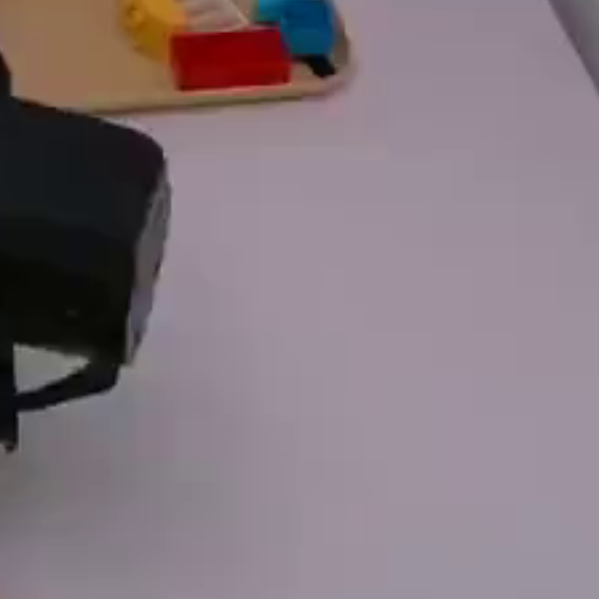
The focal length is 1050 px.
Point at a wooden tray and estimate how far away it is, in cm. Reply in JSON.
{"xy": [44, 4], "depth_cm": 64.0}
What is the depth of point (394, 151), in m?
0.607
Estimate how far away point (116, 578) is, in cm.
43.9
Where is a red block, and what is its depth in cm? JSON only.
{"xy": [209, 60], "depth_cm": 60.4}
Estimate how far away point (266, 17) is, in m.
0.641
